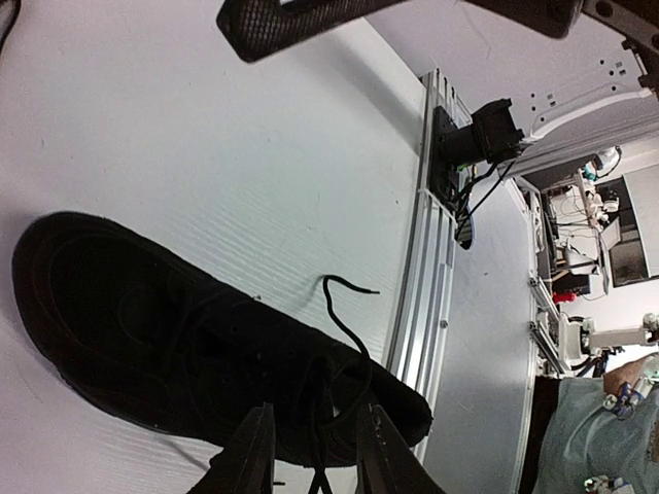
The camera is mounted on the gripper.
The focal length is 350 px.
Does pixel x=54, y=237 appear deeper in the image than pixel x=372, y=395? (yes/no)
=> no
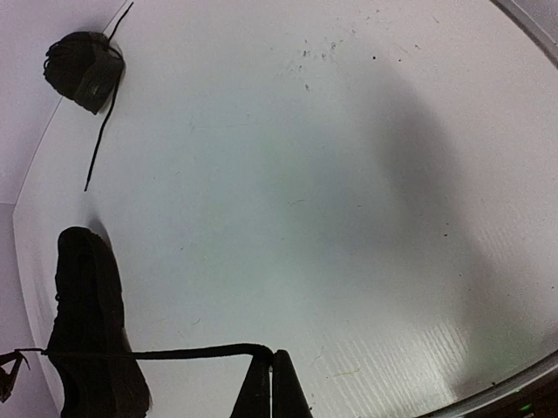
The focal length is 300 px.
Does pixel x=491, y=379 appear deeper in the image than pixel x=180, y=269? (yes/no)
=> no
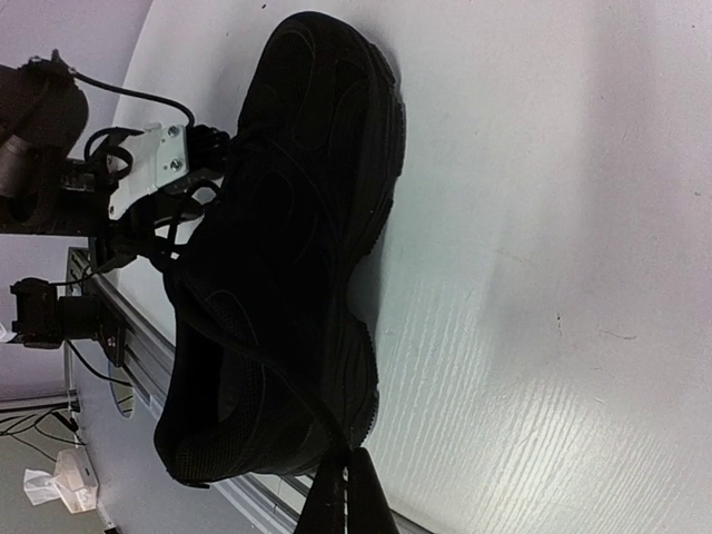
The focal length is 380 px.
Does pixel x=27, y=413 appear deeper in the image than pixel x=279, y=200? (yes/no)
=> yes
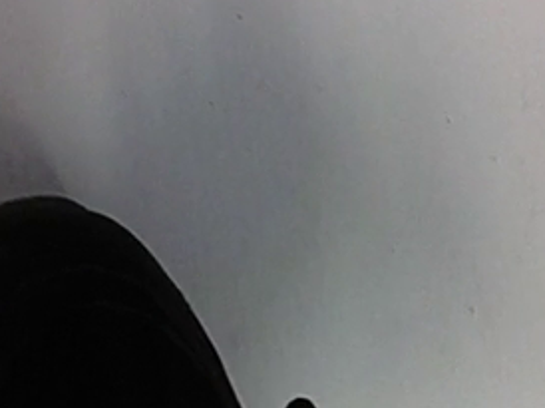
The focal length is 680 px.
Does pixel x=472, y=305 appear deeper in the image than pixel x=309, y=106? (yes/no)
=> yes
